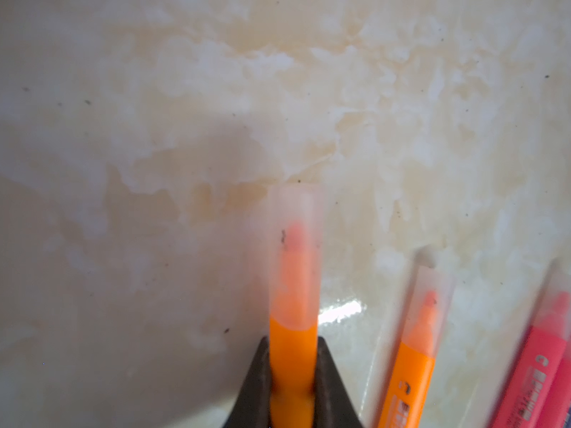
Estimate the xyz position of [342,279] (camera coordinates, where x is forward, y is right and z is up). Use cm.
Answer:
(10.6, 2.5, -2.7)

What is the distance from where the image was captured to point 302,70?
3.59 inches

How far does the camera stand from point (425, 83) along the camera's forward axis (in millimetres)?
108

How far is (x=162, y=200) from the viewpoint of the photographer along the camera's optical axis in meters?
0.082

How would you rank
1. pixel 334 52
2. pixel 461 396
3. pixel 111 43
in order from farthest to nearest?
pixel 461 396 > pixel 334 52 > pixel 111 43

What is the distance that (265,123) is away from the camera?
0.089 metres

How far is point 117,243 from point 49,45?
57 mm

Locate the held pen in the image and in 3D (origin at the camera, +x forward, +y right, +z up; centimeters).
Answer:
[293, 359], at (7.0, 0.2, -4.0)

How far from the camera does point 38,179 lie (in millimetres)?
72

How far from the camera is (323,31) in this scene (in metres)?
0.092

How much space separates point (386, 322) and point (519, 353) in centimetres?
11.1

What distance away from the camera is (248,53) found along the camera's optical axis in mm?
85

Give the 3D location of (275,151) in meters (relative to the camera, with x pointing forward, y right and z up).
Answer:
(0.091, -0.004, 0.022)

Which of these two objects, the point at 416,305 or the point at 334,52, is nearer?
the point at 334,52

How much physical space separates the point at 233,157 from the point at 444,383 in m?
0.160

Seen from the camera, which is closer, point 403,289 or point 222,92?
point 222,92

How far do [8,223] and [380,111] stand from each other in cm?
13.3

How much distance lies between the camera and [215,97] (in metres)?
0.084
